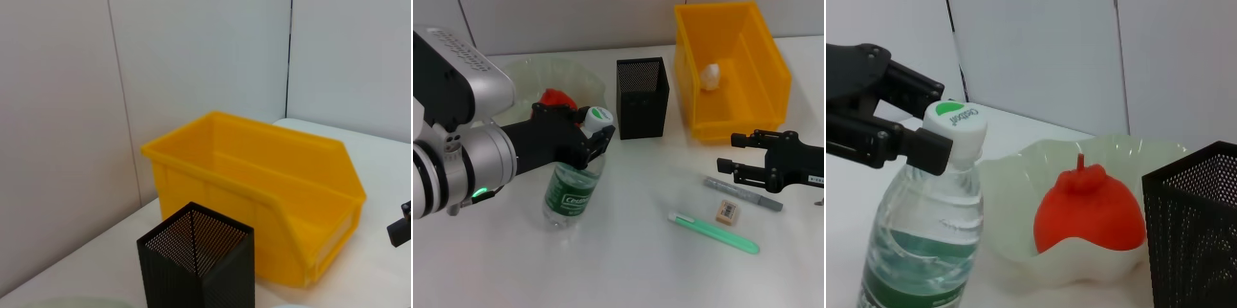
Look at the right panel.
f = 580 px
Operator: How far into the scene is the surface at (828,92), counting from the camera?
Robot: Around 286 millimeters.
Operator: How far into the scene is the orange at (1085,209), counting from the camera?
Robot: Around 439 millimeters.
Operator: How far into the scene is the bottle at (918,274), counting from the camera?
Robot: Around 315 millimeters.
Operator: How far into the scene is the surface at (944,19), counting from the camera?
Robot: Around 944 millimeters.
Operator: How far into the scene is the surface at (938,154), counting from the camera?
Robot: Around 290 millimeters.
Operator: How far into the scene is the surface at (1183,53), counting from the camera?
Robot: Around 569 millimeters.
